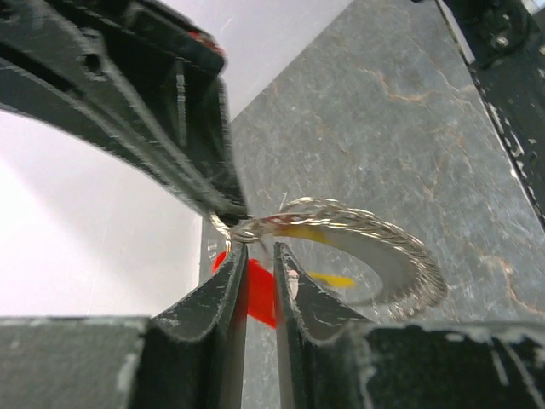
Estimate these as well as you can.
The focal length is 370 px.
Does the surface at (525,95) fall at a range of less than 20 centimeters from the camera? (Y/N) N
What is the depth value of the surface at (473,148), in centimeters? 46.0 centimeters
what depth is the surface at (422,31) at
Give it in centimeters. 58.5 centimeters
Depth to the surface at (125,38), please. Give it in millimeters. 156 millimeters
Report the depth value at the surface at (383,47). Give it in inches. 25.3 inches
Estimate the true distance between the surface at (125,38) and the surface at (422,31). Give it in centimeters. 56.2 centimeters
